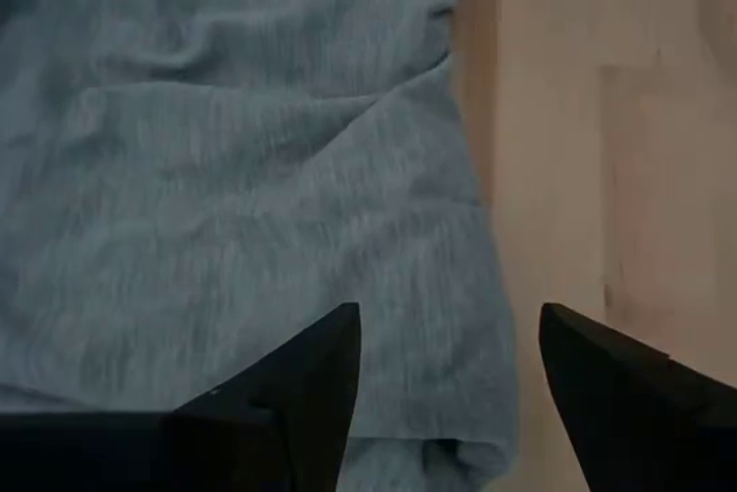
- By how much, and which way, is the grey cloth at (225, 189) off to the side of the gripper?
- 8.6 centimeters to the left
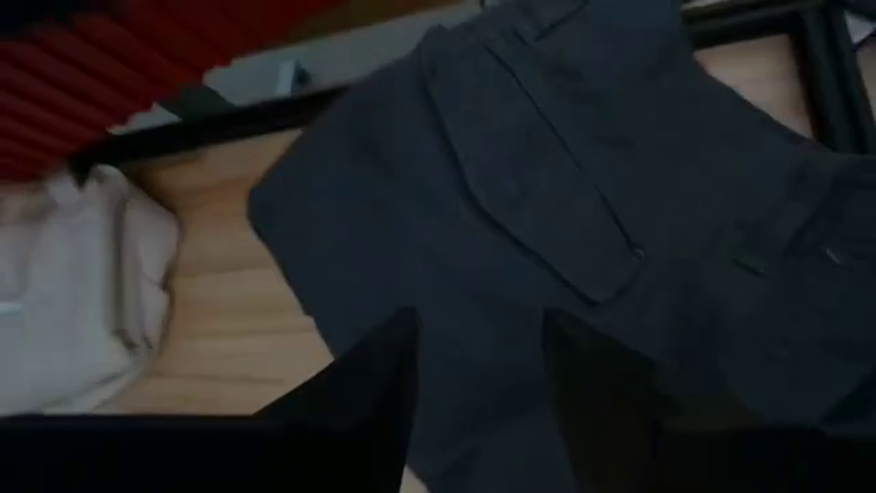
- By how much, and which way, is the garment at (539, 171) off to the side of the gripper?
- 4.6 centimeters to the right
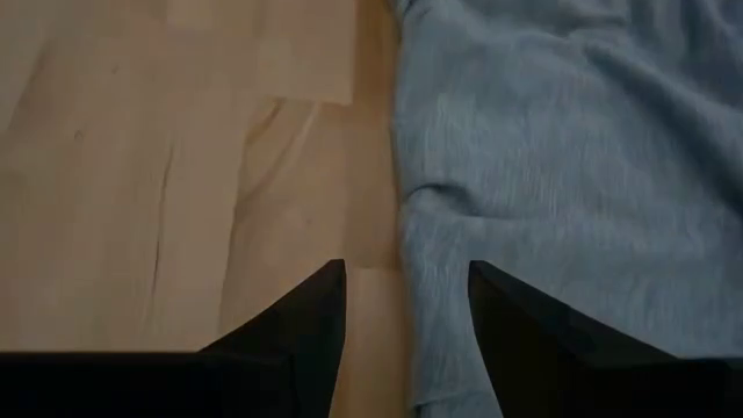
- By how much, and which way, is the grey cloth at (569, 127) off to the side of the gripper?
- 9.5 centimeters to the right
